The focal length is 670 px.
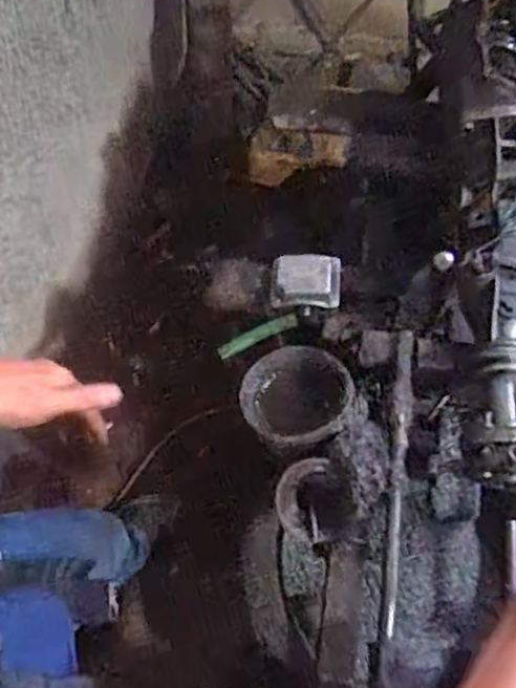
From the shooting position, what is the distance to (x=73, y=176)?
1325mm

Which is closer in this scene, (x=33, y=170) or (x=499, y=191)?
(x=499, y=191)

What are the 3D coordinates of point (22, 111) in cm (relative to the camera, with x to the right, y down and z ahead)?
(-38.8, -38.4, 110.9)

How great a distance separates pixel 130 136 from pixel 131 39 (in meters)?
0.220

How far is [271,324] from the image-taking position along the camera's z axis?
0.875 meters

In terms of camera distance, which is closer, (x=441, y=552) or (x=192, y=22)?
(x=441, y=552)

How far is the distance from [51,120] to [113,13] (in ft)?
1.099

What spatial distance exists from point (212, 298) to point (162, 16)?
3.079 feet

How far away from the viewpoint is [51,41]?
1137 millimetres

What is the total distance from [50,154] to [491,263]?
0.857 m

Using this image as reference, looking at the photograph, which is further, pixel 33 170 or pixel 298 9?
pixel 298 9

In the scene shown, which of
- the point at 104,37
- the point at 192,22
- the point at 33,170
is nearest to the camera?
the point at 33,170

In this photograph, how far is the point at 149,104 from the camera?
1587 millimetres

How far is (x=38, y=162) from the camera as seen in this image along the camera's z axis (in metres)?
1.195

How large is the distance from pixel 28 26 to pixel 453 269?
2.580 feet

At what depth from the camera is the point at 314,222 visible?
1.665 meters

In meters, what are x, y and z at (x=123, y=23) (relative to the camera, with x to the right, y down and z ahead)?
(-0.286, -0.682, 1.420)

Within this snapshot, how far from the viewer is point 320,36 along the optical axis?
1869mm

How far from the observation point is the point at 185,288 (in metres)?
1.480

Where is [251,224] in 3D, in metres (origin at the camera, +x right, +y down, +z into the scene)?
(-0.017, -0.302, 1.695)

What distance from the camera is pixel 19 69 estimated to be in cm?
106.8

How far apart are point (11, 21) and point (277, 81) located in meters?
0.997

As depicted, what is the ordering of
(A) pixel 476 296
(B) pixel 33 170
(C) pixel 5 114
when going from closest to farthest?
(A) pixel 476 296 → (C) pixel 5 114 → (B) pixel 33 170
